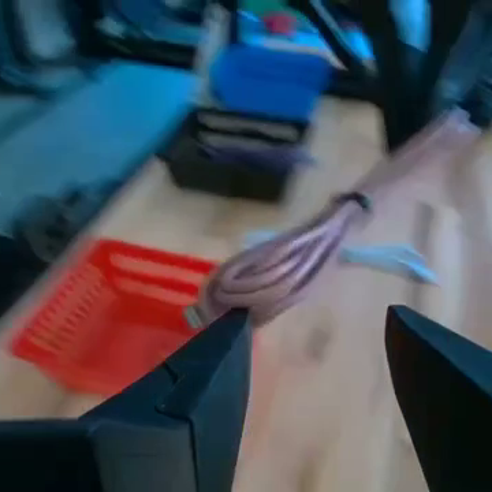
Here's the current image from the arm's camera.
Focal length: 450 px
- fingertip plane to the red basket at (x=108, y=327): 22 centimeters
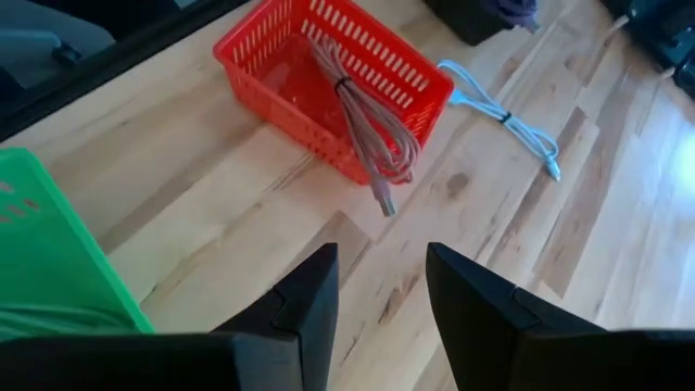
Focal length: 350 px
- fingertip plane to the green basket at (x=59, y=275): 7 centimeters
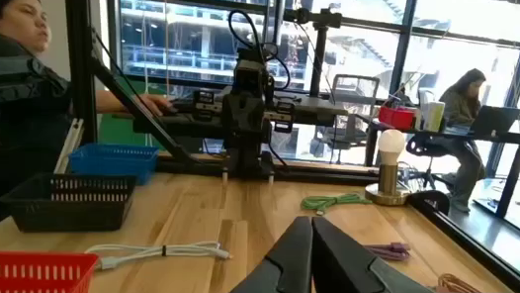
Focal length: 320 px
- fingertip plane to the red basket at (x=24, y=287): 15 centimeters
